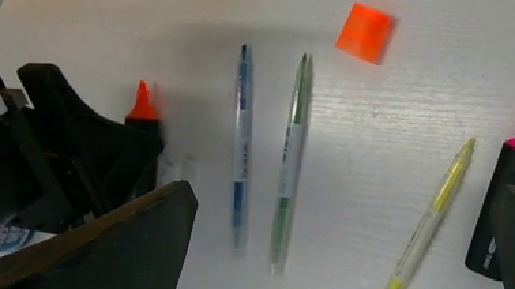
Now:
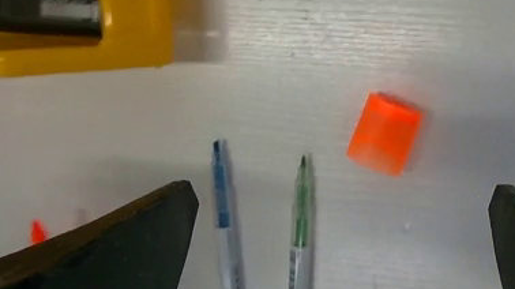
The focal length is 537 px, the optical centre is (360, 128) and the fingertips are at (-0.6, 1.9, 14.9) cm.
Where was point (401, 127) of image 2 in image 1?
[376, 27]
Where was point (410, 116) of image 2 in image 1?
[383, 19]
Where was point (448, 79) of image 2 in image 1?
out of view
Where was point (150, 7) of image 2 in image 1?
out of view
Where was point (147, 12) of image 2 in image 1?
out of view
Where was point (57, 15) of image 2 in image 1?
out of view
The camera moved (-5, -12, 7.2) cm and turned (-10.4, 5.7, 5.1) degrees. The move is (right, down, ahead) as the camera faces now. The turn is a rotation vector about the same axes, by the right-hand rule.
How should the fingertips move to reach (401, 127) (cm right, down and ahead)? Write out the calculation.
In image 1: (376, 27)
Lens distortion: small
Without the rotation = (376, 27) rotated by (10.4, -5.7, -5.1) degrees = (308, -78)
Disparity in y = -78 - 127 = -205 px
Pixels from centre = -78 - 128 = -206 px
Depth = (focal length * move down - pixels from centre * move ahead) / disparity = (537 * (-12) - (-206) * 7.2) / (-205) = (-6444 - (-1483.2)) / (-205) = -4960.8 / (-205) = 24.2 cm
Right of the camera = (x - centre x) * depth / focal length = (401 - 360) * 24.2 / 537 = 1.8 cm
Down from the camera = (y - centre y) * depth / focal length = (127 - 128) * 24.2 / 537 = 0.0 cm
Offset = (right, down, depth) - fingertips = (1.8, 0.0, 24.2) - (-0.6, 1.9, 14.9) = (2.4, -1.9, 9.3) cm
Between the fingers? no
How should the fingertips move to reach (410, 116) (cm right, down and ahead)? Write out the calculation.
In image 1: (383, 19)
Lens distortion: small
Without the rotation = (383, 19) rotated by (10.4, -5.7, -5.1) degrees = (314, -87)
Disparity in y = -87 - 116 = -203 px
Pixels from centre = -87 - 128 = -215 px
Depth = (focal length * move down - pixels from centre * move ahead) / disparity = (537 * (-12) - (-215) * 7.2) / (-203) = (-6444 - (-1548)) / (-203) = -4896 / (-203) = 24.1 cm
Right of the camera = (x - centre x) * depth / focal length = (410 - 360) * 24.1 / 537 = 2.2 cm
Down from the camera = (y - centre y) * depth / focal length = (116 - 128) * 24.1 / 537 = -0.5 cm
Offset = (right, down, depth) - fingertips = (2.2, -0.5, 24.1) - (-0.6, 1.9, 14.9) = (2.8, -2.4, 9.2) cm
Between the fingers? no
